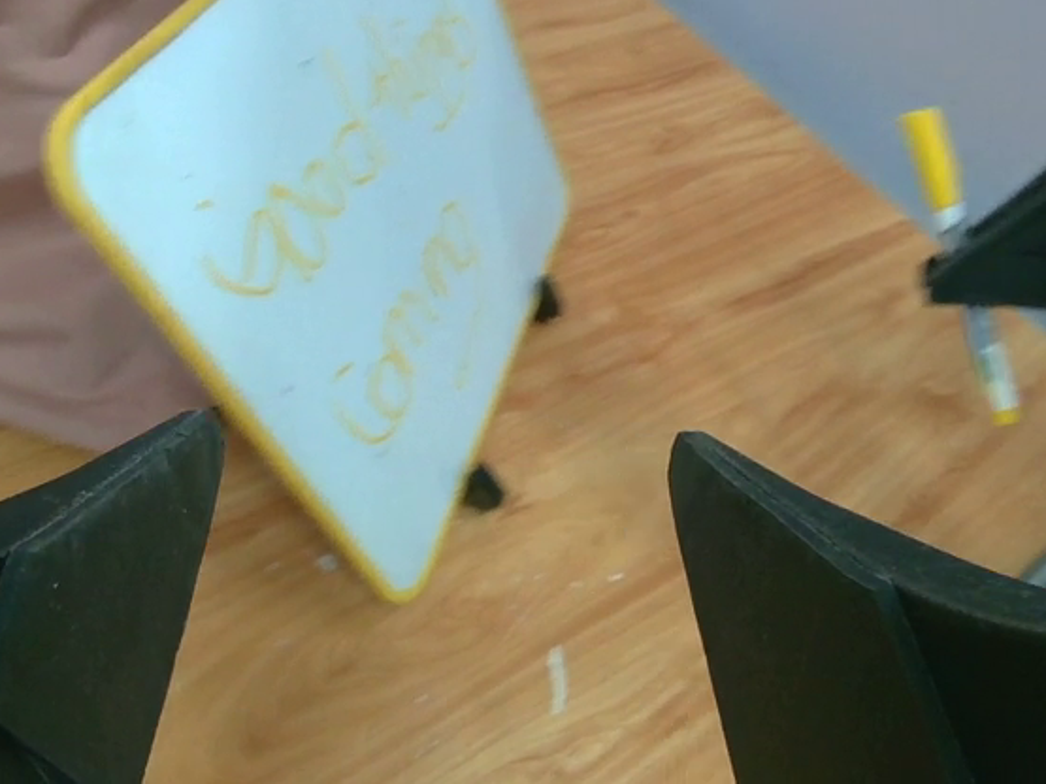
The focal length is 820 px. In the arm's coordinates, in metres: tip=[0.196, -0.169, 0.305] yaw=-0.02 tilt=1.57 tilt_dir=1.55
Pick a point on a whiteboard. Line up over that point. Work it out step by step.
Whiteboard: at (306, 179)
Going straight down, the gripper lands at: (326, 781)
Offset right in the image ≈ -0.043 m
Offset up in the image ≈ 0.193 m
Image right, in the arm's axes = (cos(yaw), sin(yaw)) = (cos(-0.02), sin(-0.02)) = (1.000, -0.020)
Image up, in the arm's axes = (-sin(yaw), cos(yaw)) = (0.020, 1.000)
Move = offset right × image right + offset up × image up = -0.043 × (1.000, -0.020) + 0.193 × (0.020, 1.000) = (-0.039, 0.194) m
New position = tip + move = (0.196, -0.169) + (-0.039, 0.194) = (0.157, 0.025) m
Length of the move = √((-0.039)² + 0.194²) = 0.198 m
Lined up before moving (within 0.02 m)? 0.198 ≥ 0.02, so no
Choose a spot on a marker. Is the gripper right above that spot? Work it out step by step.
Marker: at (922, 123)
Going straight down, the gripper lands at: (326, 781)
Offset right in the image ≈ 0.190 m
Offset up in the image ≈ 0.186 m
Image right, in the arm's axes = (cos(yaw), sin(yaw)) = (cos(-0.02), sin(-0.02)) = (1.000, -0.020)
Image up, in the arm's axes = (-sin(yaw), cos(yaw)) = (0.020, 1.000)
Move = offset right × image right + offset up × image up = 0.190 × (1.000, -0.020) + 0.186 × (0.020, 1.000) = (0.194, 0.182) m
New position = tip + move = (0.196, -0.169) + (0.194, 0.182) = (0.390, 0.013) m
Length of the move = √(0.194² + 0.182²) = 0.266 m
Lined up (within 0.02 m)? 0.266 ≥ 0.02, so no
